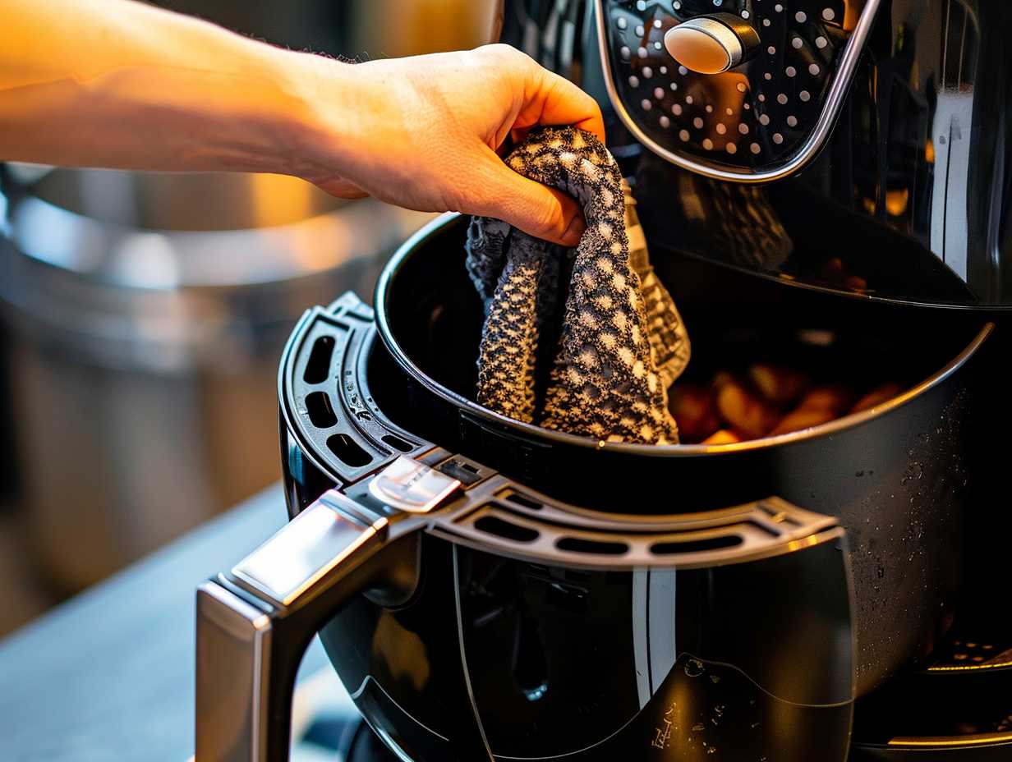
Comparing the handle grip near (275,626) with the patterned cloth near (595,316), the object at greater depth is the patterned cloth.
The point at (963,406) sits 63.4 cm from the camera.
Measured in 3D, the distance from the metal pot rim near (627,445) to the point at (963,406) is 14.0 cm.
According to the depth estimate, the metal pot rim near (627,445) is 58.1 cm from the camera.
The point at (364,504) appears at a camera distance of 58.4 cm.
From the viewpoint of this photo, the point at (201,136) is 60.9 cm away.
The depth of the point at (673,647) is 57.7 cm.
